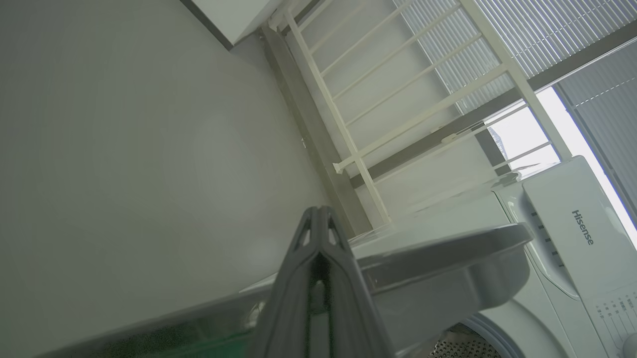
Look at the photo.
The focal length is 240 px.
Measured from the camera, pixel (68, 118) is 53.3 centimetres away.
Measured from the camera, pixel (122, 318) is 47.8 centimetres away.
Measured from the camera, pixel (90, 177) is 53.2 centimetres away.
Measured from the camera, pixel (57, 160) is 48.8 centimetres away.
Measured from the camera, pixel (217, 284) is 69.1 centimetres away.
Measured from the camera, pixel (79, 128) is 54.6 centimetres away.
